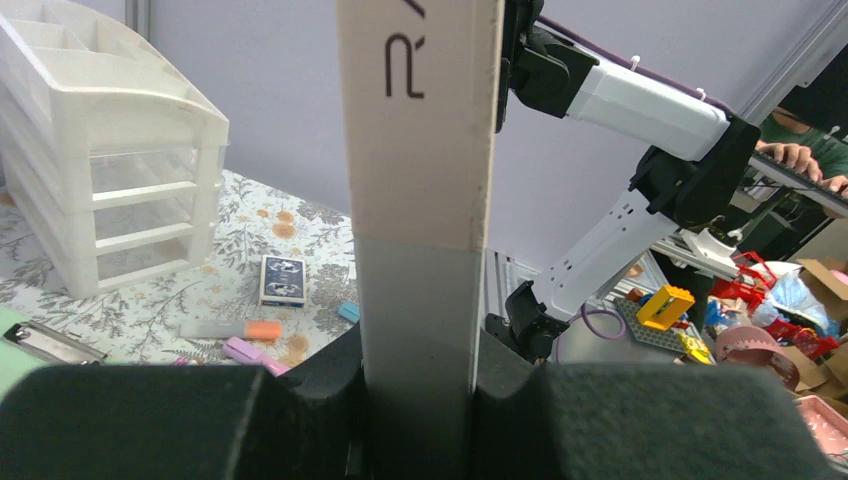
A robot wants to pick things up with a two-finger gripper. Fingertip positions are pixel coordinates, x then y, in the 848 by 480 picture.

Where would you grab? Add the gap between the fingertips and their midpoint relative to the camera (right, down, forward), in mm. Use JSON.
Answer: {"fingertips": [[252, 281], [309, 288]], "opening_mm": 84, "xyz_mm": [-216, 61, 644]}

